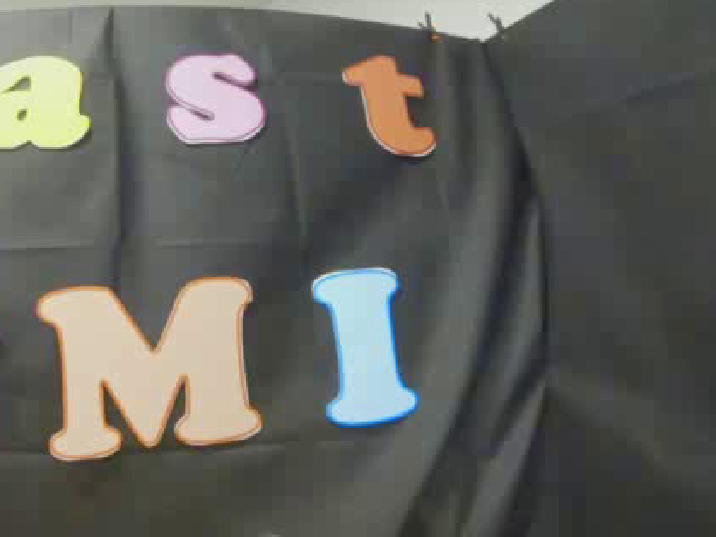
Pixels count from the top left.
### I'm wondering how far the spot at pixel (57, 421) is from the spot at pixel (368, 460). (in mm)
525 millimeters

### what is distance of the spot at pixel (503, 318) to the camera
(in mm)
1062 millimeters

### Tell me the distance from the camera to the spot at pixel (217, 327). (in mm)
882 millimeters

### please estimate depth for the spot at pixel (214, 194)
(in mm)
950 millimeters

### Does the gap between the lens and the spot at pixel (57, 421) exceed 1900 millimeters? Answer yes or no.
no

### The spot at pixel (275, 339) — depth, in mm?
916 millimeters

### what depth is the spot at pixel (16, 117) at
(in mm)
870 millimeters

